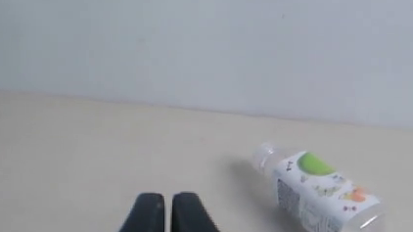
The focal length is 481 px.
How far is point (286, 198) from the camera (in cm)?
55.7
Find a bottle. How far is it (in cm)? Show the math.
Location: (322, 203)
Opposite edges: (299, 223), (342, 175)
Size in the image = √((342 - 299)² + (223 - 175)²) = 64 px
True size ≈ 7.1 cm
Depth = focal length × true size / size in the image = 481 × 7.1 / 64 = 53.4 cm
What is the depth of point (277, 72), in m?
0.701
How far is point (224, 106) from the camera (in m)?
0.776
